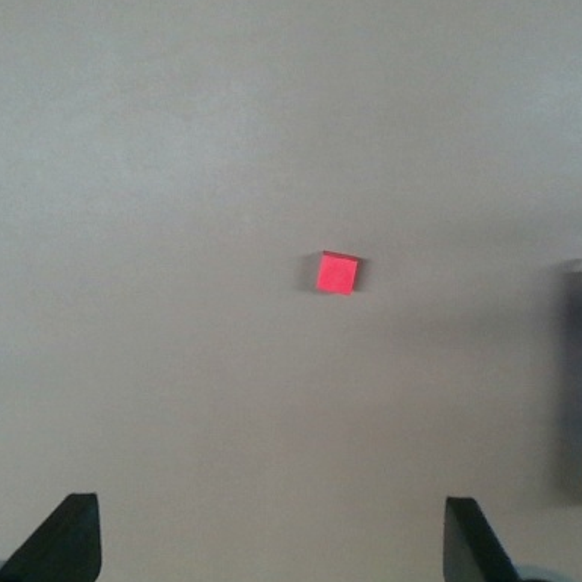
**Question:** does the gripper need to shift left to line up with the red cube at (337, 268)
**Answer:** No

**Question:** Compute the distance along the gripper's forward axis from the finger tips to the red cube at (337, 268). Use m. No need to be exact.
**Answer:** 0.42 m.

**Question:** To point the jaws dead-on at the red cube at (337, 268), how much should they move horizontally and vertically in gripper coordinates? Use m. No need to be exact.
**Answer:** Right by 0.04 m, up by 0.07 m.

